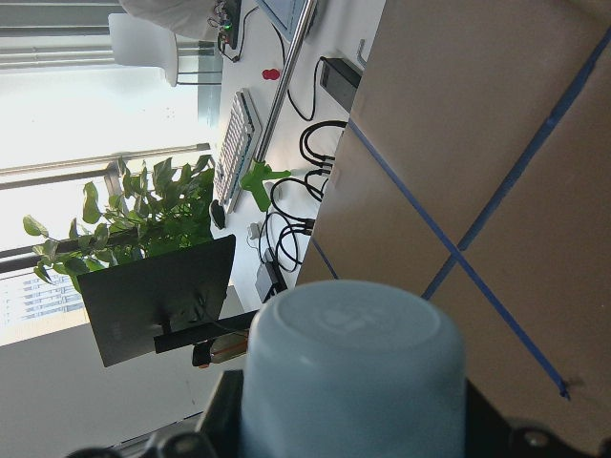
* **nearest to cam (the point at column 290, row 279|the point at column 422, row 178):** The point at column 422, row 178.
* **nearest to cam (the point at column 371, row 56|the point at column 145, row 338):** The point at column 371, row 56.
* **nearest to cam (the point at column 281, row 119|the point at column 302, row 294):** The point at column 302, row 294.
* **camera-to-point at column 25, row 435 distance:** 2.039 m.
